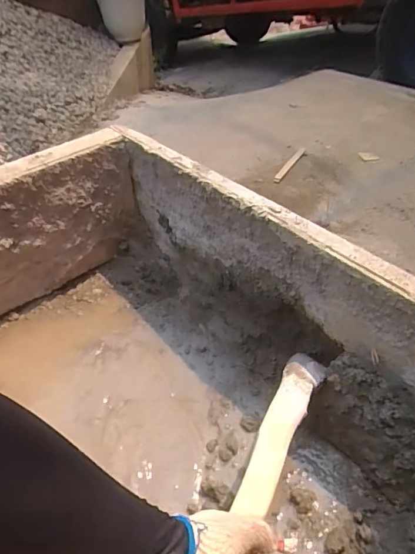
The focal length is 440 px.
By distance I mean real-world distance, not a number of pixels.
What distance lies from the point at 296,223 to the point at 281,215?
0.030 metres

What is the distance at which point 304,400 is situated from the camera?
26.38 inches

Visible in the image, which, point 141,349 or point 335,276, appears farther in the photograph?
point 141,349

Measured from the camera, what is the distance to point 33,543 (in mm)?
284

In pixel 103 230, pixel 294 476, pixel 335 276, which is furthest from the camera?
pixel 103 230

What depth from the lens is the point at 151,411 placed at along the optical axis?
0.852m

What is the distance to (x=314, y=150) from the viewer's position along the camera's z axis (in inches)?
67.90

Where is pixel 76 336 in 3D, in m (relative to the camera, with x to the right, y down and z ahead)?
(-0.295, 0.133, 0.999)

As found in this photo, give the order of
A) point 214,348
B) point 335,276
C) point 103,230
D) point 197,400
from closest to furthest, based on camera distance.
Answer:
point 335,276, point 197,400, point 214,348, point 103,230

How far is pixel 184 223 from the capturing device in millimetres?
951

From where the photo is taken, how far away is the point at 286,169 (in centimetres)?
158.0

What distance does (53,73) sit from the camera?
2249 millimetres

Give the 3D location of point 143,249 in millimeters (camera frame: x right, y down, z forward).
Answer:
(-163, -72, 1135)

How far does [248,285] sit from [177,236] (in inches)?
8.73

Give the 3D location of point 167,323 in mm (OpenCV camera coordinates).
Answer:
(-91, 105, 1007)

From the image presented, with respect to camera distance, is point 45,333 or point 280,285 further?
point 45,333

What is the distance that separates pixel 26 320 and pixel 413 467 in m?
0.834

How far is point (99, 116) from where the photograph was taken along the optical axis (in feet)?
6.894

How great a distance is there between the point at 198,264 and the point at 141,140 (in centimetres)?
29.4

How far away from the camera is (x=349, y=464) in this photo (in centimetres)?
74.8

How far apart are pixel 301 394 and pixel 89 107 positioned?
1831 millimetres

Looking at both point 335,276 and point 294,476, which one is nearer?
point 335,276

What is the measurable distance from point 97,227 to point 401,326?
0.699 metres
